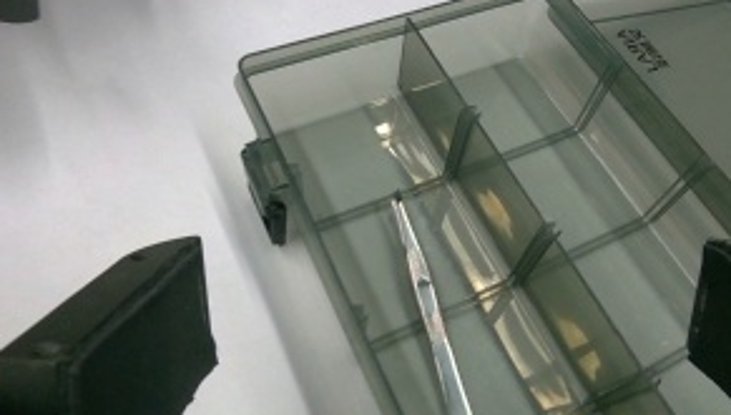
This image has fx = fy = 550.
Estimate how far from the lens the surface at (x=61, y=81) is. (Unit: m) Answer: About 0.233m.
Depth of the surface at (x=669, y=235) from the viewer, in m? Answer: About 0.201m.
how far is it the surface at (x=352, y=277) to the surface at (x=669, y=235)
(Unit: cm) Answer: About 12.2cm.
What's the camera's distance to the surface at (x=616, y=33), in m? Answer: About 0.256m.
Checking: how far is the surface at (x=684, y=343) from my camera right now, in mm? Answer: About 182mm.
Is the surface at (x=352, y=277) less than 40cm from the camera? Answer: Yes.
